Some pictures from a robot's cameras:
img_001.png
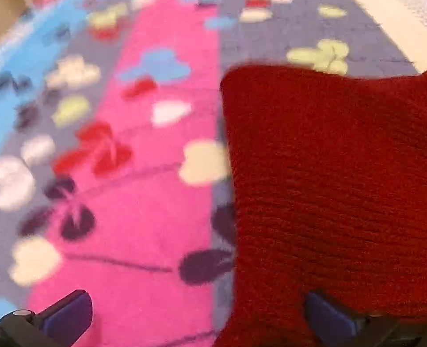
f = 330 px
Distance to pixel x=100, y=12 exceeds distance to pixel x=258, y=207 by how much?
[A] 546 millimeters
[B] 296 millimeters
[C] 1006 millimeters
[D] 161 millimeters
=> [B]
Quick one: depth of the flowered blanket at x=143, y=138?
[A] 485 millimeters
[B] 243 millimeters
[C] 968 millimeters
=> [B]
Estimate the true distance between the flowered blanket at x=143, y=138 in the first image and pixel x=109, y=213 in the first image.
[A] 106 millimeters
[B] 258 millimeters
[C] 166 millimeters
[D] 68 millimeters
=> [D]
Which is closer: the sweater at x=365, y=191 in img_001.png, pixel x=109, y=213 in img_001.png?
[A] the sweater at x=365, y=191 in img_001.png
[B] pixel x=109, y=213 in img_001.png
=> [A]
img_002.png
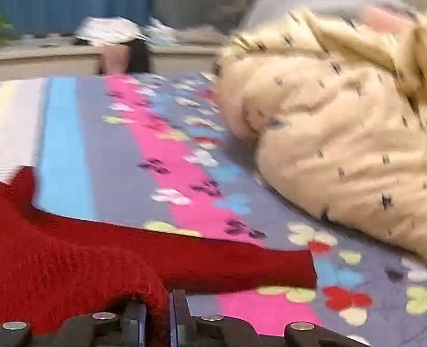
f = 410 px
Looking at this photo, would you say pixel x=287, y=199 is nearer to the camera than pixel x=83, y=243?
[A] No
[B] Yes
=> [A]
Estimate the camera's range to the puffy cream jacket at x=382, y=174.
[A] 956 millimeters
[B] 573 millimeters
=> [B]
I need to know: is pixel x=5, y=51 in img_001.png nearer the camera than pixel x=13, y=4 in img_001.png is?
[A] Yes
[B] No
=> [A]
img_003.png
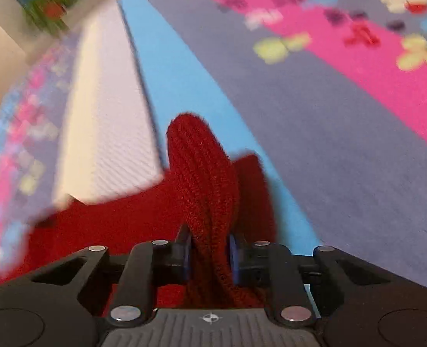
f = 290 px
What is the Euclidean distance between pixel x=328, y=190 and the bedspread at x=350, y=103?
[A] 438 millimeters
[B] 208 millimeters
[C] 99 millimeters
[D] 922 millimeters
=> [C]
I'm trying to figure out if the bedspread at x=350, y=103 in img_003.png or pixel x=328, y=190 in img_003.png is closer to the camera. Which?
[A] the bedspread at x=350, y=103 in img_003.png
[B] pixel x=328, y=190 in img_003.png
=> [B]
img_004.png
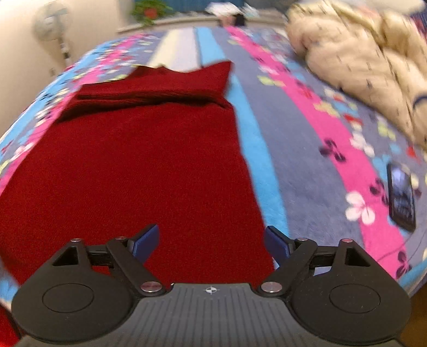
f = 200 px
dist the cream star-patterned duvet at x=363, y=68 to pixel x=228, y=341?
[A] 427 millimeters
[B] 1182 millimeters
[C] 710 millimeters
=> [C]
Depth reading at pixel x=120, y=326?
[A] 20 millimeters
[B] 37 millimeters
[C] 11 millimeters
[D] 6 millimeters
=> [B]
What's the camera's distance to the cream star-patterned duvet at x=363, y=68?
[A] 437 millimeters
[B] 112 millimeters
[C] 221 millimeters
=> [A]
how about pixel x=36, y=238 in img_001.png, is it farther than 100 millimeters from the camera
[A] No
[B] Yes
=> [B]
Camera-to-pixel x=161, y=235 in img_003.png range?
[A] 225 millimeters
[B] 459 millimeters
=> [A]
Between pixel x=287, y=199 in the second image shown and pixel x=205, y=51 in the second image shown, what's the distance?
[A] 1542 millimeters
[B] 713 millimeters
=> [A]
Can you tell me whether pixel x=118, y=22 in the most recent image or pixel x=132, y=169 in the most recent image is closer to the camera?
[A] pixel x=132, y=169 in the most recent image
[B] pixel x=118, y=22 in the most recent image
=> [A]
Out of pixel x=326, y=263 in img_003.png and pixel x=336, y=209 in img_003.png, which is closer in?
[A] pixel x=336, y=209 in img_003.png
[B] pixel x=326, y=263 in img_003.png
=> [B]
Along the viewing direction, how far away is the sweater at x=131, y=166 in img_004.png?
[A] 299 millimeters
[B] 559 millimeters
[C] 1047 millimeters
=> [A]
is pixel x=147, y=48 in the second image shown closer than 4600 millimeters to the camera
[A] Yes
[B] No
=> [A]
